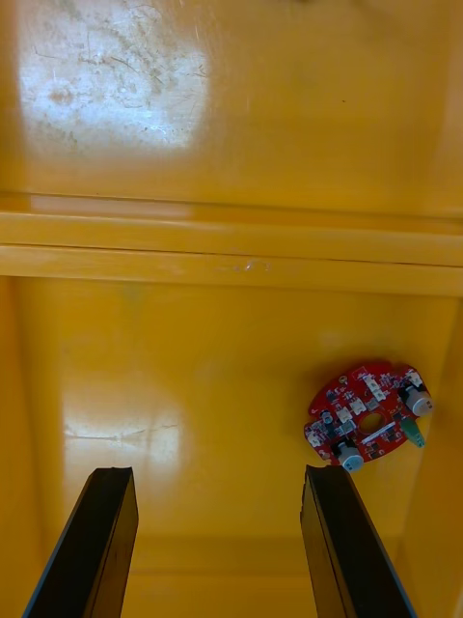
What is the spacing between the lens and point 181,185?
232 mm

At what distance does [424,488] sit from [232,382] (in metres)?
0.175

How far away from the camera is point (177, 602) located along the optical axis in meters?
0.327

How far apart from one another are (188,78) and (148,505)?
30.7cm

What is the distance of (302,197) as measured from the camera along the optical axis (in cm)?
23.6

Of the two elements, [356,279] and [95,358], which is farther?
[95,358]

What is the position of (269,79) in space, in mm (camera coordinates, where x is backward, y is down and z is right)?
(-217, -127, 27)

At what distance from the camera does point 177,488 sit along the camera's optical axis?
297mm

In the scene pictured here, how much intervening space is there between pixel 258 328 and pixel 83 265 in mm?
127

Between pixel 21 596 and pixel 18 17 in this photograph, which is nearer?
pixel 18 17

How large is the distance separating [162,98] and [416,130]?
0.153 meters

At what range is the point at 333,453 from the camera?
276 millimetres

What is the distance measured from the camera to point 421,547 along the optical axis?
11.61 inches

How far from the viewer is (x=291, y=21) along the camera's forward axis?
0.683 ft

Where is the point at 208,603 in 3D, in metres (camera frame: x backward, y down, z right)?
(-0.327, 0.266, -0.012)

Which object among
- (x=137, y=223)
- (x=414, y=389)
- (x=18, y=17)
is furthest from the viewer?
(x=414, y=389)

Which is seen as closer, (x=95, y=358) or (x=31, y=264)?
(x=31, y=264)

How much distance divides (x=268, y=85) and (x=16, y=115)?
0.147m

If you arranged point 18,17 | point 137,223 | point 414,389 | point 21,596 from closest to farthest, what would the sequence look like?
point 137,223 → point 18,17 → point 414,389 → point 21,596

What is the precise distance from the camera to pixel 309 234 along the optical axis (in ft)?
0.585

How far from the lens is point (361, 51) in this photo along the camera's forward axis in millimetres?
213

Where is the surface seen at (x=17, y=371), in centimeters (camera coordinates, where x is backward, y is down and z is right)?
(-26.0, 4.9, -14.1)

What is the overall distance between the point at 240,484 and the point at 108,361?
0.469 ft
